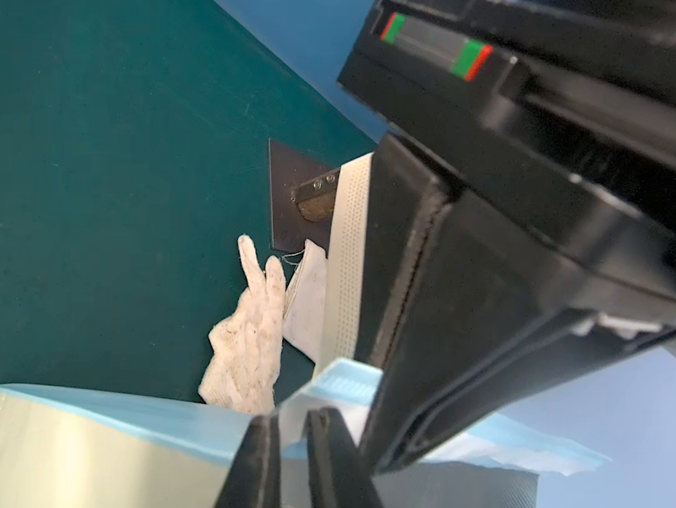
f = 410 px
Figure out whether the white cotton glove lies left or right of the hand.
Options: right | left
left

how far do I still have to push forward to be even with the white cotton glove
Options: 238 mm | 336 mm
238 mm

